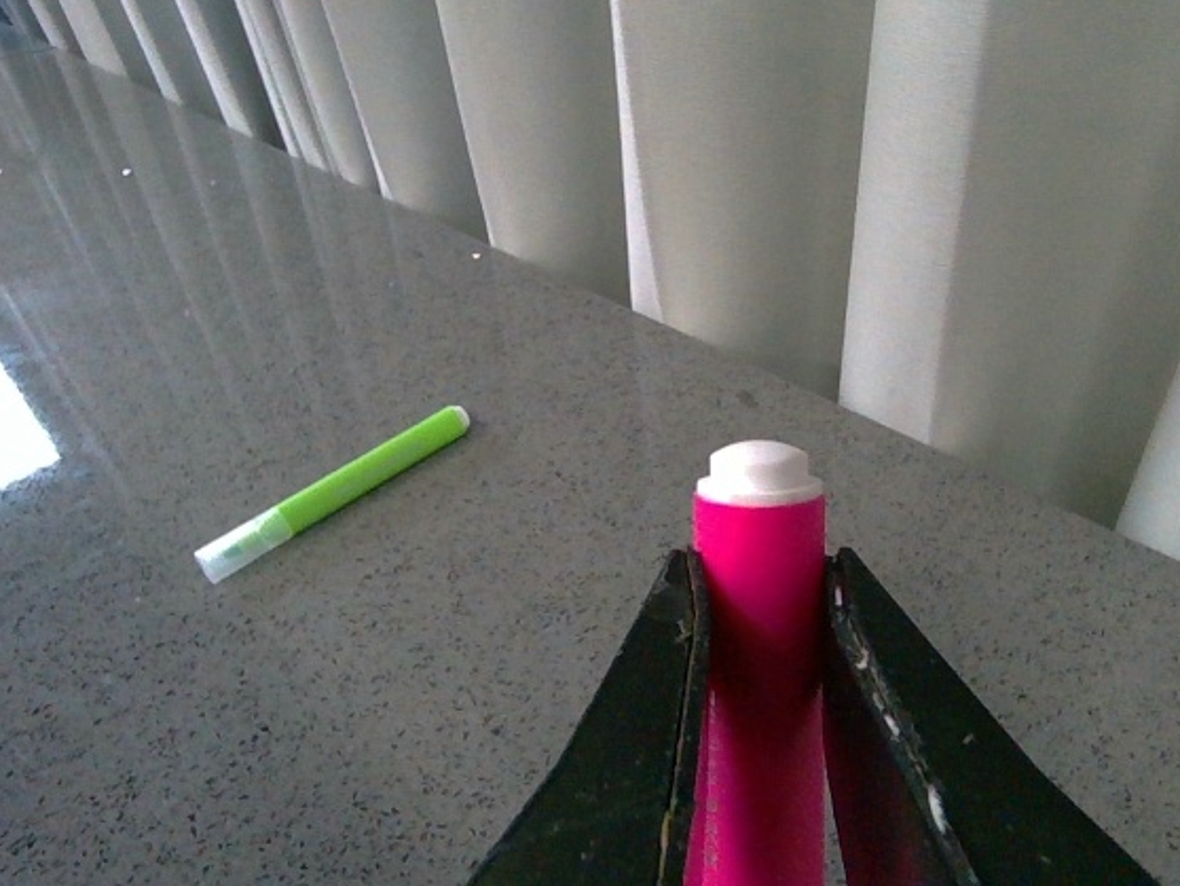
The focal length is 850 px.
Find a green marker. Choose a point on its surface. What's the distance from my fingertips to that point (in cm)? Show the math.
Where the fingertips would meet: pixel (735, 577), depth ~ 10.0 cm
Green marker: pixel (379, 464), depth ~ 39.6 cm
Ahead = object depth - fingertip depth = 39.6 - 10.0 = 29.6 cm
Right of the fingertips ~ -14.4 cm
Down from the fingertips ~ 1.3 cm
Distance = sqrt(ahead**2 + right**2 + down**2) = sqrt(29.6**2 + (-14.4)**2 + 1.3**2) = 32.9 cm
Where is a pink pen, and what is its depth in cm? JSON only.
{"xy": [760, 500], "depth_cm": 9.1}
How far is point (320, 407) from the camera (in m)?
0.454
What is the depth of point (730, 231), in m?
0.458
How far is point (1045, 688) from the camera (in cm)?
30.0
